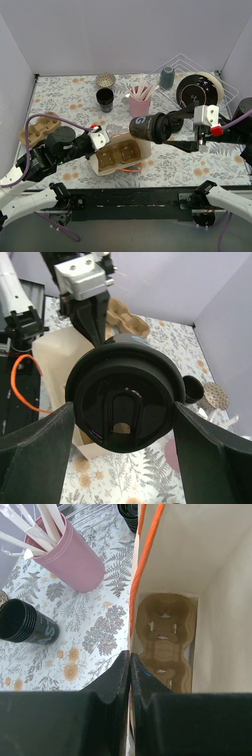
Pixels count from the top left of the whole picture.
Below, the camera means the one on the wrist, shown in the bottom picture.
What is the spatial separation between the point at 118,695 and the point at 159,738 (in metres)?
0.045

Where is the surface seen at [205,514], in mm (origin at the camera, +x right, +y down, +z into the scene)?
(83, -121, 211)

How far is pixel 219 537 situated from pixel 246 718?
0.252 meters

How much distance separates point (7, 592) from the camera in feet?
2.108

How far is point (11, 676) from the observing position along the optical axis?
54.4 centimetres

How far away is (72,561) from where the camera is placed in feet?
1.406

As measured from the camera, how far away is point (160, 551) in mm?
278

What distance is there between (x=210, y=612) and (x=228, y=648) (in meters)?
0.075

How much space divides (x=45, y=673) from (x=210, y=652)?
0.390 metres

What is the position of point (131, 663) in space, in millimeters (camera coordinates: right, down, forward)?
(3, 19, 119)

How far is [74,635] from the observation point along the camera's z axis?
50.5 cm

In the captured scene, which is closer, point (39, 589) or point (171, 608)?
point (171, 608)

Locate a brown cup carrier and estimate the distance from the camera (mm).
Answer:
[164,638], 362 mm

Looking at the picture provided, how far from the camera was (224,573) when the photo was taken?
0.269m

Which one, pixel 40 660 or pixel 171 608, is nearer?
pixel 171 608

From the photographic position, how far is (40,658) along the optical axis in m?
0.525

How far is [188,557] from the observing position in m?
0.277

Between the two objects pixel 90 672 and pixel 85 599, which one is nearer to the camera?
pixel 90 672
